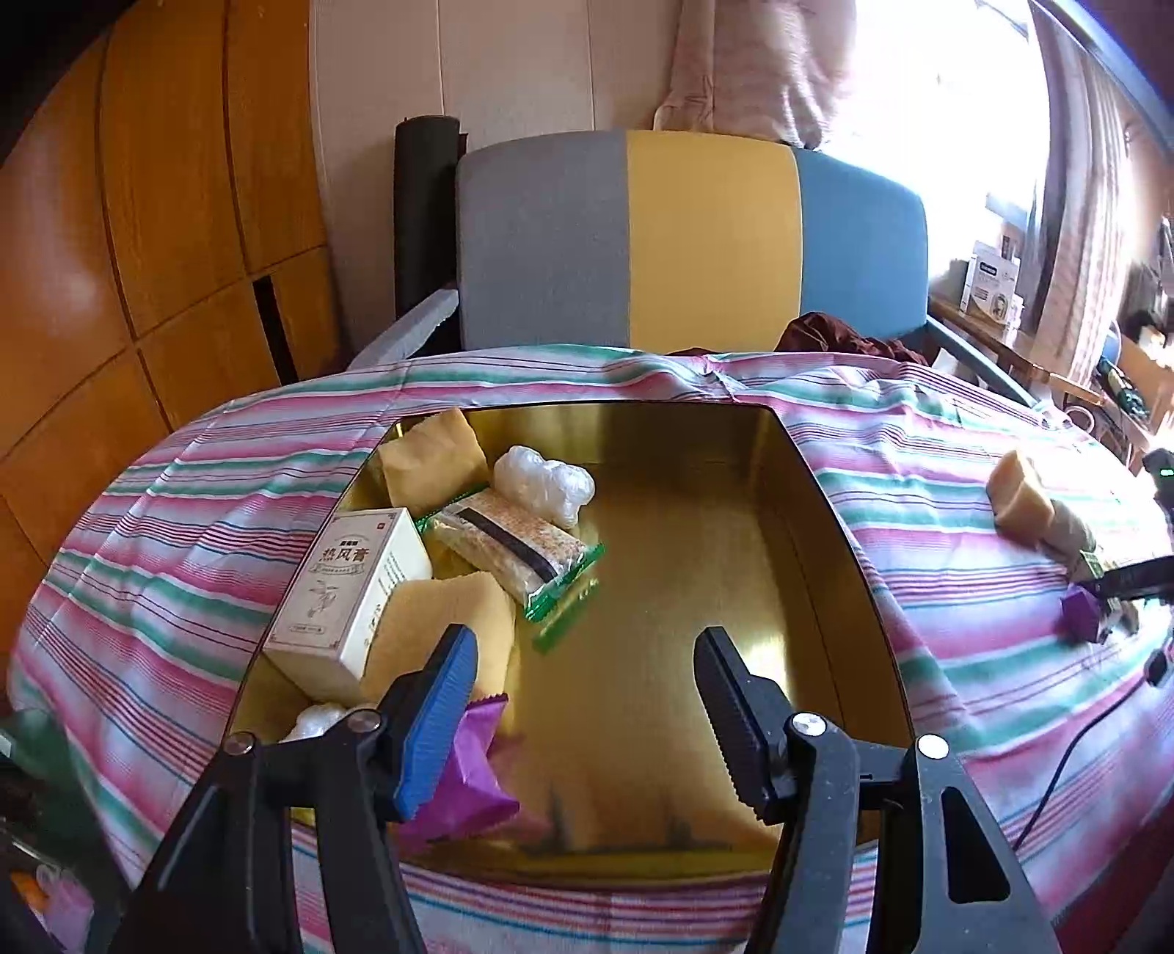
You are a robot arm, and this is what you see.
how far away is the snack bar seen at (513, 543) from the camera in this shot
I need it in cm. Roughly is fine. 24
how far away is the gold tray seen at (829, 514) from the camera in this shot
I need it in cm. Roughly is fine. 21
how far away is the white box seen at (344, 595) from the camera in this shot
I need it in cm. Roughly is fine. 19
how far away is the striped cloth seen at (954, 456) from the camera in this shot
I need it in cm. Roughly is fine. 35
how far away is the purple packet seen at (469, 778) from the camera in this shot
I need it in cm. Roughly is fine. 13
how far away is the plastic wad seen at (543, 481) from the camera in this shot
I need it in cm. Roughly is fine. 27
